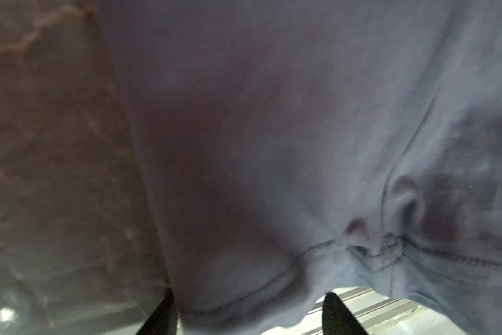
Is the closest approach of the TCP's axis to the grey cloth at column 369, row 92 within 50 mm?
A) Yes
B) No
B
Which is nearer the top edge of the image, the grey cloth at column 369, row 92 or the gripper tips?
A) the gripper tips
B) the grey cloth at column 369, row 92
B
